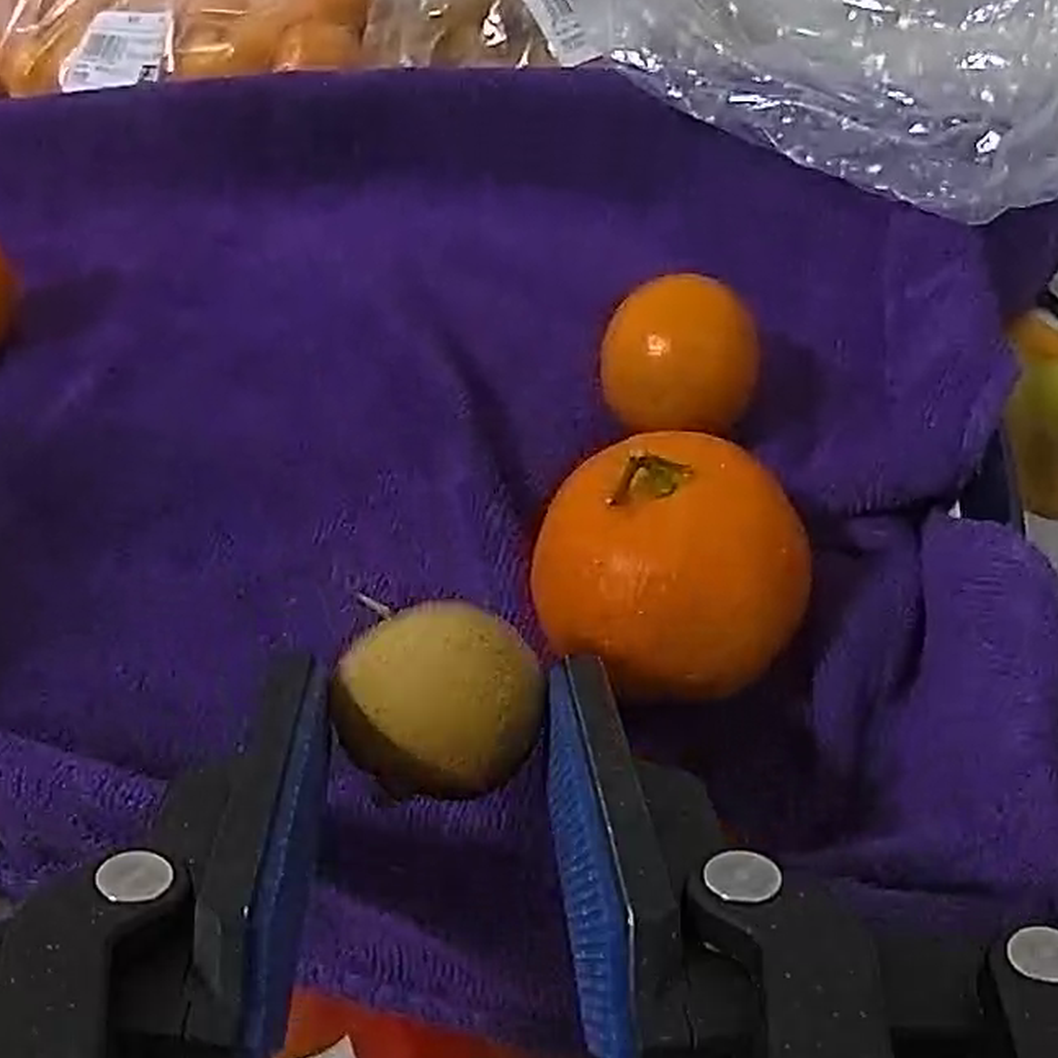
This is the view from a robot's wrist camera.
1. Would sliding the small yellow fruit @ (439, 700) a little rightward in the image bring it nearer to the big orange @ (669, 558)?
yes
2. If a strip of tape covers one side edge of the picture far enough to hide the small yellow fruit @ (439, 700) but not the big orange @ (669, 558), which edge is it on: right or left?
left
